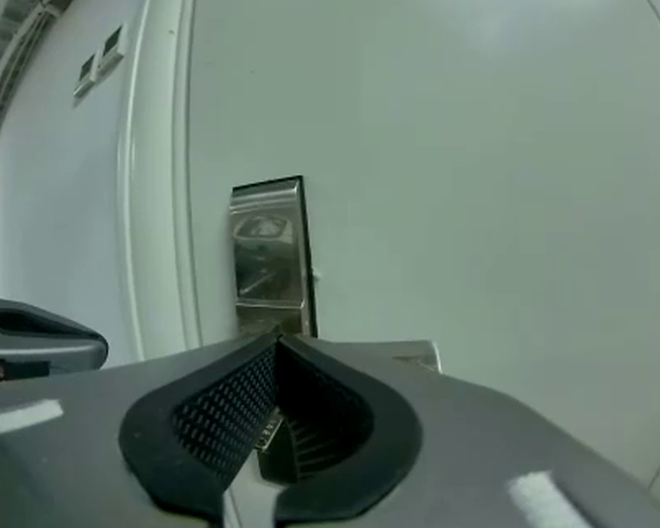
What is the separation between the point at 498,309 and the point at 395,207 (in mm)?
105

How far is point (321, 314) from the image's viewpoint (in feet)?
0.655

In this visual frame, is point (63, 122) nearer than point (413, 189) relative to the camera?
No

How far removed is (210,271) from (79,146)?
1.381 ft

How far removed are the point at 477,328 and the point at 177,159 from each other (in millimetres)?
318

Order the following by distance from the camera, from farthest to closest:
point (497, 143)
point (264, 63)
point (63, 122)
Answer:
point (63, 122) → point (264, 63) → point (497, 143)

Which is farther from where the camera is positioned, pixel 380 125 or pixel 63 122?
pixel 63 122

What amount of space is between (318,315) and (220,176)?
0.508 feet

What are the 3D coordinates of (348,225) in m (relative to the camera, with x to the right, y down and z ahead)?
(0.014, -0.029, 0.186)

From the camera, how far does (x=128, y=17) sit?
219mm

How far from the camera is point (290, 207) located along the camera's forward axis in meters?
0.185

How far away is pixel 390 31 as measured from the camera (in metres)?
0.152

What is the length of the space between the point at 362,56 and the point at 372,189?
11.3cm

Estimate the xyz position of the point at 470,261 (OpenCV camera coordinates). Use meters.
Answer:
(0.100, 0.001, 0.169)

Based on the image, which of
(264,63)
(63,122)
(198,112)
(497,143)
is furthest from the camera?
(63,122)

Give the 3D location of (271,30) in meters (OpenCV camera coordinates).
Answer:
(-0.049, -0.228, 0.173)

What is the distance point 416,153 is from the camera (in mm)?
167

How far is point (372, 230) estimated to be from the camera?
0.182 meters

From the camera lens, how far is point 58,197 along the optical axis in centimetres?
32.5

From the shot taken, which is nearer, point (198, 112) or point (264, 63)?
point (264, 63)

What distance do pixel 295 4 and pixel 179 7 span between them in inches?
8.04

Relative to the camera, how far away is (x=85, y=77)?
0.257m

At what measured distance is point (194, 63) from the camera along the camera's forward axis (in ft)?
0.648
